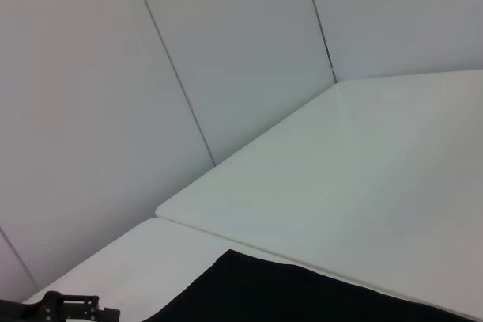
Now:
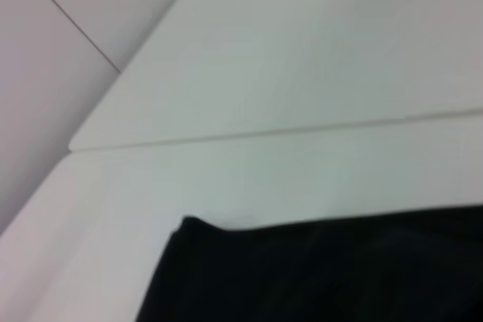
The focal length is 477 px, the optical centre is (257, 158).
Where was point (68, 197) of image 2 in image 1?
[142, 255]
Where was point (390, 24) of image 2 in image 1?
[435, 217]
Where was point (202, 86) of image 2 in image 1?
[275, 205]
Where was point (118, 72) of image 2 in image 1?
[214, 165]
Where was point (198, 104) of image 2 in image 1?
[266, 219]
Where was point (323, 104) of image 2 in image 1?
[362, 261]
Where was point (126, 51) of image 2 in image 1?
[225, 148]
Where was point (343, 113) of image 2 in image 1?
[374, 275]
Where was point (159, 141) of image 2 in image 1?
[227, 237]
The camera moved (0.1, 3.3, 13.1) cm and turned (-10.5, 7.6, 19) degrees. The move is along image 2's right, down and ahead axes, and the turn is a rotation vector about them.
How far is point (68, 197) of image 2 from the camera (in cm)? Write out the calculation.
Match in image 1: (142, 255)
Lens distortion: small
Without the rotation = (142, 255) rotated by (10.5, -7.6, -19) degrees = (102, 212)
Disparity in x = 102 - 68 = 34 px
Pixels from centre = 102 - 257 = -155 px
Depth = (focal length * move right - pixels from centre * move ahead) / disparity = (477 * 0.1 - (-155) * 13.1) / 34 = (47.7 - (-2030.5)) / 34 = 2078.2 / 34 = 61.1 cm
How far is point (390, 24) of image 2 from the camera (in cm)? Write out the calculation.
Match in image 1: (435, 217)
Lens distortion: small
Without the rotation = (435, 217) rotated by (10.5, -7.6, -19) degrees = (362, 81)
Disparity in y = 81 - 24 = 57 px
Pixels from centre = 81 - 158 = -77 px
Depth = (focal length * move down - pixels from centre * move ahead) / disparity = (477 * 3.3 - (-77) * 13.1) / 57 = (1574.1 - (-1008.7)) / 57 = 2582.8 / 57 = 45.3 cm
